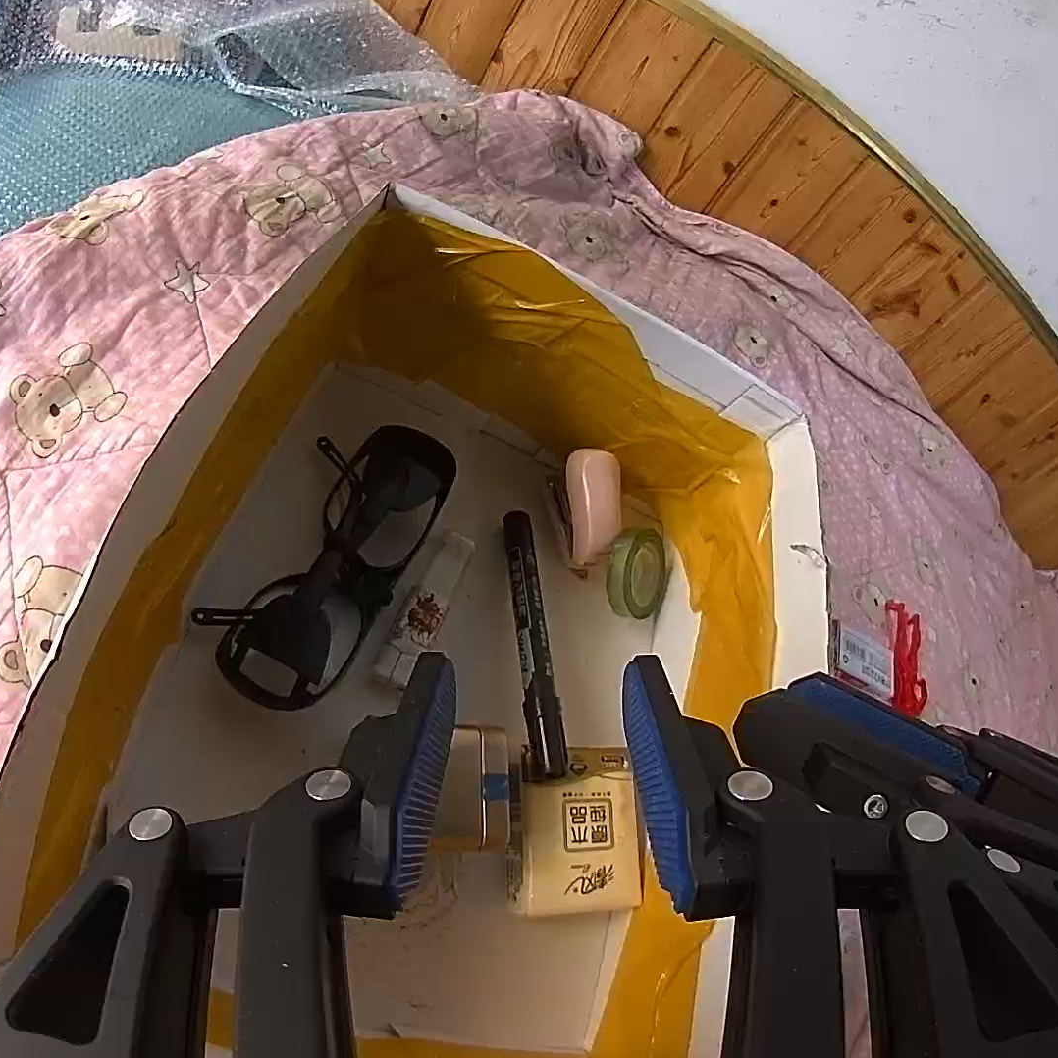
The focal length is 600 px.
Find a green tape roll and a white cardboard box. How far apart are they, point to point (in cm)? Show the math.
Green tape roll: pixel (639, 572), depth: about 30.5 cm
White cardboard box: pixel (793, 525), depth: about 24.4 cm
Difference in the image plane: about 6.4 cm
Depth difference = 30.5 - 24.4 = 6.1 cm
Straight-line distance = sqrt(difference in the image plane^2 + depth difference^2) = sqrt(6.4^2 + 6.1^2) = 8.8 cm
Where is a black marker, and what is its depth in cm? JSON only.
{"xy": [534, 635], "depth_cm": 26.1}
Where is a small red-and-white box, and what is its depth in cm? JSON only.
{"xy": [862, 659], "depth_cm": 37.0}
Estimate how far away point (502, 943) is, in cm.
20.7
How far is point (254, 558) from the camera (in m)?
0.236
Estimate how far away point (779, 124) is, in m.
0.454
